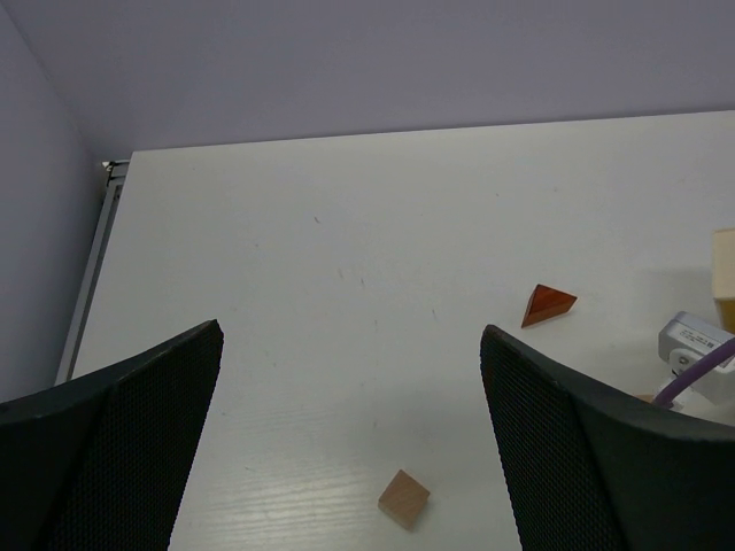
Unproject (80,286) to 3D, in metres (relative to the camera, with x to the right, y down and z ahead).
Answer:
(-0.334, 0.009, 0.522)

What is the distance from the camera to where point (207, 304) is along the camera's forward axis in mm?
489

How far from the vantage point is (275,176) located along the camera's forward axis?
0.603 m

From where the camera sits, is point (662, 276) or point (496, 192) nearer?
point (662, 276)

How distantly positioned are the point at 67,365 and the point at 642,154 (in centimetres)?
77.4

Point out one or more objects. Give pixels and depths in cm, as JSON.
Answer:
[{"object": "metal rail", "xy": [90, 287], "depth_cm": 51.6}, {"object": "reddish-brown triangular block", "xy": [549, 304], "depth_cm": 45.9}]

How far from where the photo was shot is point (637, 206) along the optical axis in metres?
0.579

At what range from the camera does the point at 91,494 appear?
81 millimetres

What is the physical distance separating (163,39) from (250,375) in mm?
399

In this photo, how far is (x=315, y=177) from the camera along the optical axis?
0.602m

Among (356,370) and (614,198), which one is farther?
(614,198)

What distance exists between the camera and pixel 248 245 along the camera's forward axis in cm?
53.7

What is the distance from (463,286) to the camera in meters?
0.505

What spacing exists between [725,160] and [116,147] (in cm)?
85.9

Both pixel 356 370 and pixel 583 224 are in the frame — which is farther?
pixel 583 224

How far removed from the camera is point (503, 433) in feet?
0.404

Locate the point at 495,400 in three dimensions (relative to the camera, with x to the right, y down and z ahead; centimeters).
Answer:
(3.8, 3.5, 13.0)

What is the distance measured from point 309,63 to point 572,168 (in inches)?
14.96
